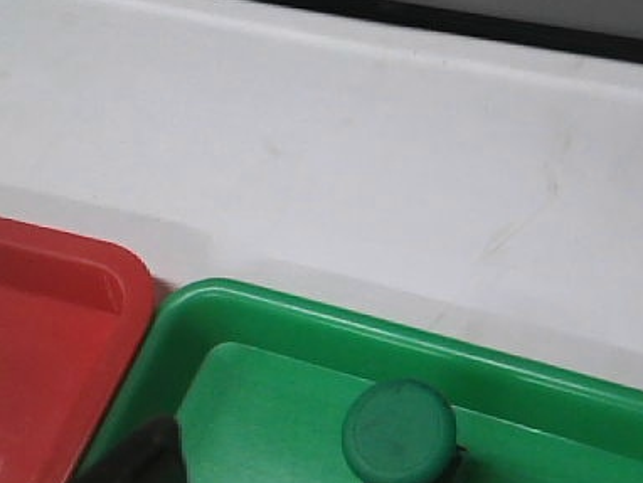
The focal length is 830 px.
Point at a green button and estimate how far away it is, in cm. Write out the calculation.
Pixel: (401, 423)
Endpoints: (342, 436), (455, 436)
Apparent size = 455 - 342 = 113 px
Physical size ≈ 3.7 cm
Distance = focal length × physical size / apparent size = 830 × 3.7 / 113 = 27.2 cm
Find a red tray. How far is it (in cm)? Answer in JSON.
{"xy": [34, 313], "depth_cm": 39.7}
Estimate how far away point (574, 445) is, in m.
0.340
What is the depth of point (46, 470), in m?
0.322
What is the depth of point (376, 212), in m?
0.407
